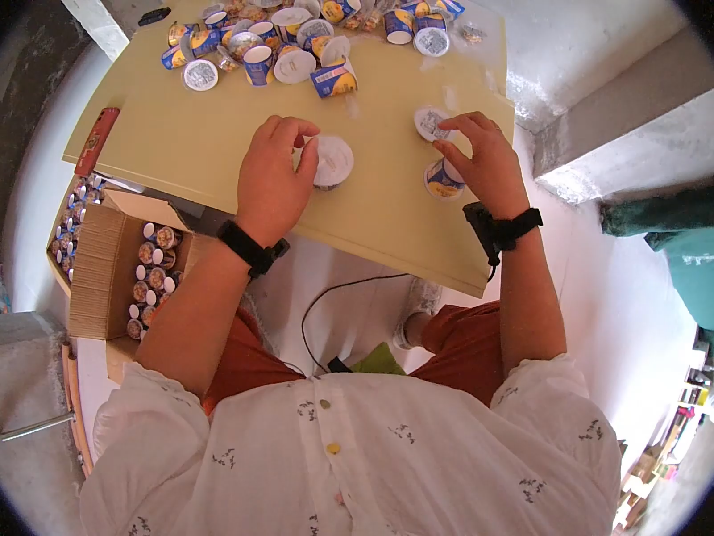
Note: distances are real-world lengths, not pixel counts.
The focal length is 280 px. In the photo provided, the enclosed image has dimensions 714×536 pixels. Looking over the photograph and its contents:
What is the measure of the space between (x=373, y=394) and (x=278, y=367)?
212mm

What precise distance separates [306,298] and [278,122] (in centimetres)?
60.2

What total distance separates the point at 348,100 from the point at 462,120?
19.6cm

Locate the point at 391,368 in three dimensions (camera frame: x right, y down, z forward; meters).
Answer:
(0.068, 0.199, 0.515)

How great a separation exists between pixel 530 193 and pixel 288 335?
1.074 meters

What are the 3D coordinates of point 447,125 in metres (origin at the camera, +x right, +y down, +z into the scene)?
(0.118, -0.185, 0.308)

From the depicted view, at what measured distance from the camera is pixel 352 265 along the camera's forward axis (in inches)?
32.31

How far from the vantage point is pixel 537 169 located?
90.5 cm

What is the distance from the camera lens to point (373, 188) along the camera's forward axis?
0.397 meters

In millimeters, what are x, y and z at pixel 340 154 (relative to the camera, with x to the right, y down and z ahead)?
(-21, -146, 332)

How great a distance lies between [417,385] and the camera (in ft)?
0.920

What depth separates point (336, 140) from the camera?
13.01 inches

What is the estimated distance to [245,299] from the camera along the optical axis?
0.765 m

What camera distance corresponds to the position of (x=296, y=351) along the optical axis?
772mm

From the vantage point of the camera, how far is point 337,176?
0.335 metres

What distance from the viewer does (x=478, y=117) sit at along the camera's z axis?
0.928 ft

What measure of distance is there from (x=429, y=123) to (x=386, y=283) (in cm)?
52.6
